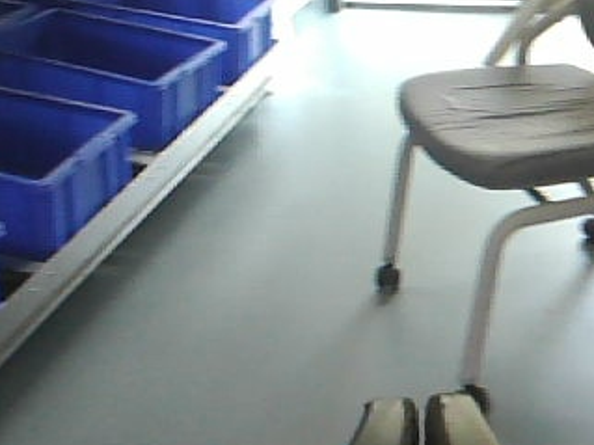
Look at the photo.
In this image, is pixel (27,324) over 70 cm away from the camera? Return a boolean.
true

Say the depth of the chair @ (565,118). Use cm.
155.9 cm

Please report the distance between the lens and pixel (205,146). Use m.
2.401 m

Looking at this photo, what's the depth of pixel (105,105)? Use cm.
214.5 cm

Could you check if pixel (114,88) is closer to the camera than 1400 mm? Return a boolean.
false

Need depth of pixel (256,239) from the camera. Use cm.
223.3 cm

